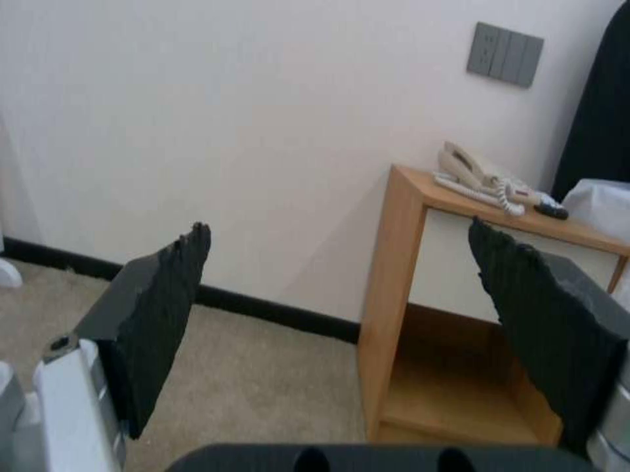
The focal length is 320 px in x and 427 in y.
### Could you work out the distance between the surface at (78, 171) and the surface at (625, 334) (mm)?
1163

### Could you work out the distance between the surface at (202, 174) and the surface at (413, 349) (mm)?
719

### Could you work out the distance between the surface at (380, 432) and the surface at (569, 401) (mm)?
713

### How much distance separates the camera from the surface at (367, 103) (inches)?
33.6

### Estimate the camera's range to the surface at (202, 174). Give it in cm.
92.0

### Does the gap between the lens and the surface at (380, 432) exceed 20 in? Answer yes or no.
Yes.

